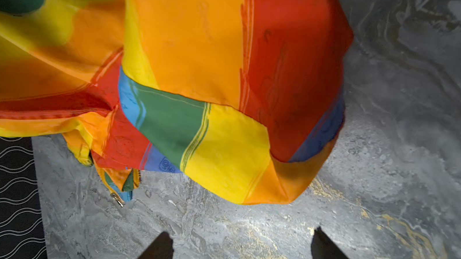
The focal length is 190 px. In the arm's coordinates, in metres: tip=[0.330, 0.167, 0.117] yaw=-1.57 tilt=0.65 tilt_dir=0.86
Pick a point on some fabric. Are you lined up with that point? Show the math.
Fabric: at (199, 68)
Spot straight below the gripper: (294, 181)
Error right in the image: about -0.033 m
Error up in the image: about 0.084 m
Image right, in the arm's axes = (cos(yaw), sin(yaw)) = (cos(-1.57), sin(-1.57)) = (0.001, -1.000)
Image up, in the arm's axes = (-sin(yaw), cos(yaw)) = (1.000, 0.001)
Move = error right * image right + error up * image up = -0.033 * (0.001, -1.000) + 0.084 * (1.000, 0.001) = (0.084, 0.033) m
Target = tip + move = (0.330, 0.167) + (0.084, 0.033) = (0.414, 0.200) m
Distance to move = sqrt(0.084^2 + 0.033^2) = 0.090 m
Lined up (within 0.02 m)? 0.090 >= 0.02, so no
